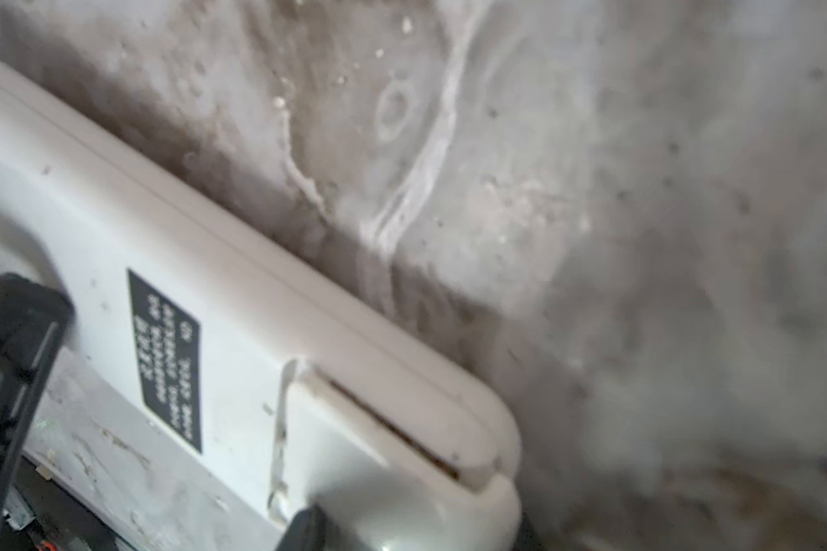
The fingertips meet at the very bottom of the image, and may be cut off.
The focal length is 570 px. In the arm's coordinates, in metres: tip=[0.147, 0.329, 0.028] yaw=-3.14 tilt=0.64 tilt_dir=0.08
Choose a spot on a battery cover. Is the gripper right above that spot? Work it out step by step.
Battery cover: at (365, 458)
Spot straight below the gripper: (401, 539)
Error right in the picture ~ -0.001 m
Error up in the picture ~ 0.026 m
Picture right, in the arm's axes = (cos(yaw), sin(yaw)) = (cos(-3.14), sin(-3.14)) = (-1.000, -0.002)
Picture up, in the arm's axes = (-sin(yaw), cos(yaw)) = (0.002, -1.000)
Move = error right * picture right + error up * picture up = -0.001 * (-1.000, -0.002) + 0.026 * (0.002, -1.000) = (0.001, -0.026) m
Target = tip + move = (0.147, 0.329) + (0.001, -0.026) = (0.148, 0.303) m
Length of the move = sqrt(0.001**2 + (-0.026)**2) = 0.026 m
Lined up (within 0.02 m)? 0.026 >= 0.02, so no
